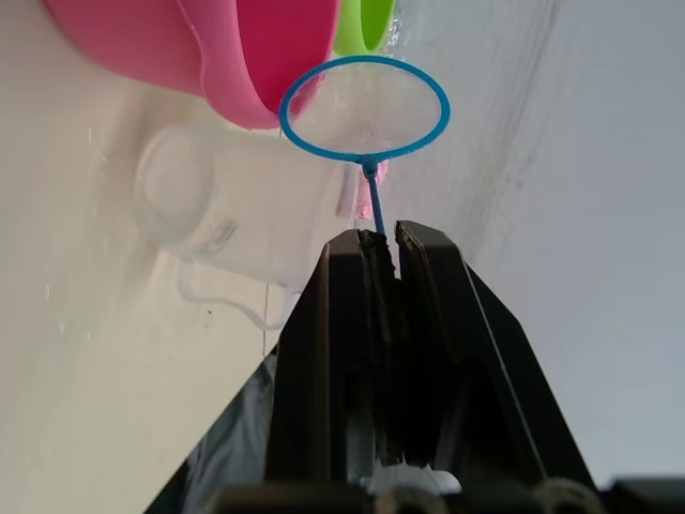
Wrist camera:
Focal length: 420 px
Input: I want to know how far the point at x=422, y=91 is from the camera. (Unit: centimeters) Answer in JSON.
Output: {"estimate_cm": 19.7}
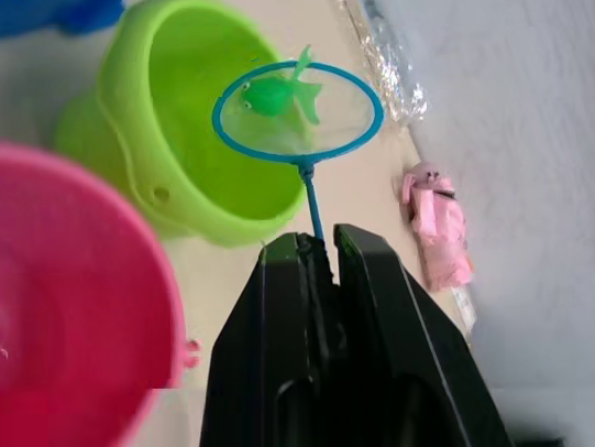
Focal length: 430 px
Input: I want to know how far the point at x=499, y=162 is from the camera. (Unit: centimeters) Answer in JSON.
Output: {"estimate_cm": 59.6}
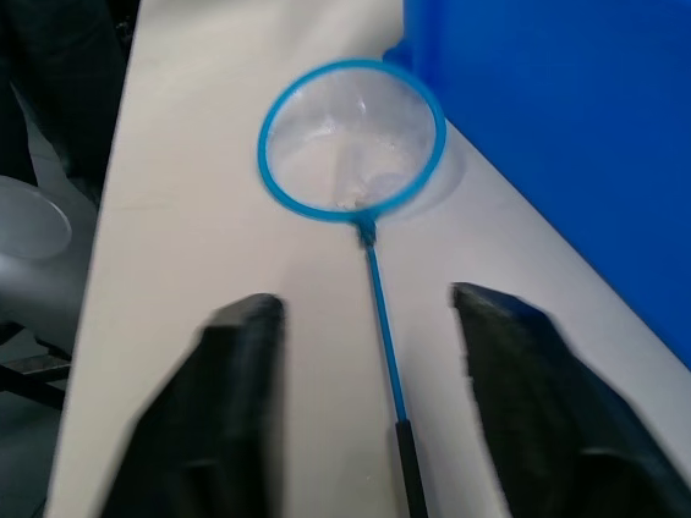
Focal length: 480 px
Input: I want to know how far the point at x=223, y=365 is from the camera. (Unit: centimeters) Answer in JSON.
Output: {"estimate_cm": 6.7}
